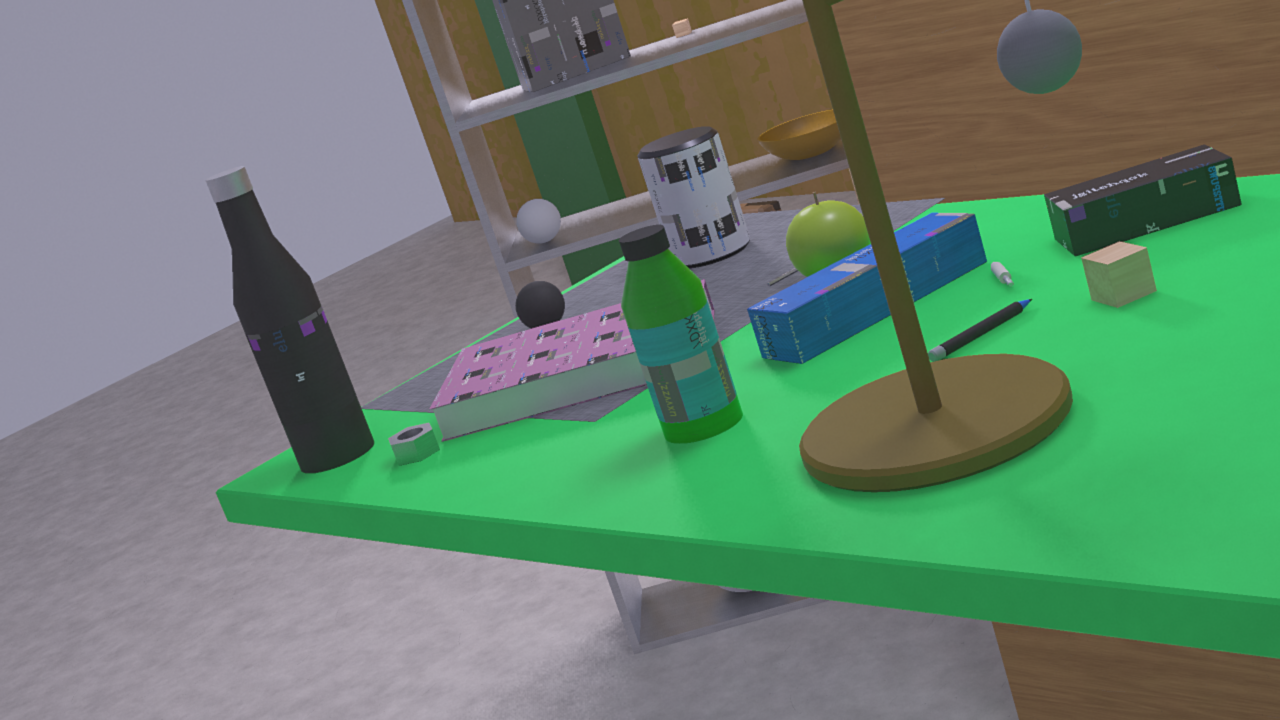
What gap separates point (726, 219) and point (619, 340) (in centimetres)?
26.6

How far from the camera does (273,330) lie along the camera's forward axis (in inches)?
47.22

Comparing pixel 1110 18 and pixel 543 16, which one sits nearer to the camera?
pixel 1110 18

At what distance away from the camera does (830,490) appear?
90.9 cm

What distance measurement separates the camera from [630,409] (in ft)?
3.760

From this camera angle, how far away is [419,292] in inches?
221.14

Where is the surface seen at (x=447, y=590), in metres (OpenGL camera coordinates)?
(-0.364, -0.436, -3.096)

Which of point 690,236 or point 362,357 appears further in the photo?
point 362,357

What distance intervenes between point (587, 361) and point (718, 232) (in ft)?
0.960

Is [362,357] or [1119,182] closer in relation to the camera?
[1119,182]

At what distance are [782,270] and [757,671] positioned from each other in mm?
1210

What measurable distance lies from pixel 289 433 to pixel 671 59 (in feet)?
4.038

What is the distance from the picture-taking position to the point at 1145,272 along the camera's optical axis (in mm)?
1036

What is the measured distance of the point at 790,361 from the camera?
1131 millimetres

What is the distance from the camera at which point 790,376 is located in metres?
1.106

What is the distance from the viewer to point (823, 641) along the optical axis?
96.94 inches

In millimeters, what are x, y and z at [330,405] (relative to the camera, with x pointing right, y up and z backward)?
(-231, -34, -1222)
